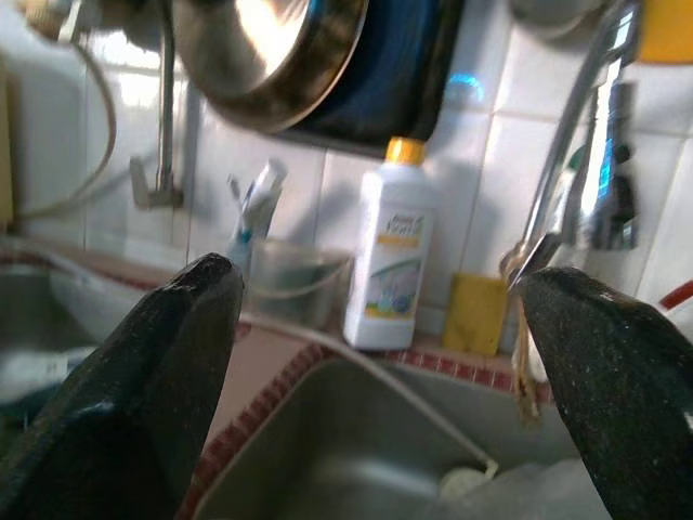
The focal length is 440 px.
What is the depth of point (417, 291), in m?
0.468
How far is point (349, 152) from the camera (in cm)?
53.2
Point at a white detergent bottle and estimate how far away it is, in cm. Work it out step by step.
Location: (389, 255)
Edges: (380, 350), (407, 142)
Apparent size = √((407 − 380)² + (350 − 142)²) = 210 px
True size ≈ 22.1 cm
Distance from the camera = focal length × true size ÷ apparent size = 440 × 22.1 ÷ 210 = 46.3 cm
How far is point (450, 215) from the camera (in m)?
0.515
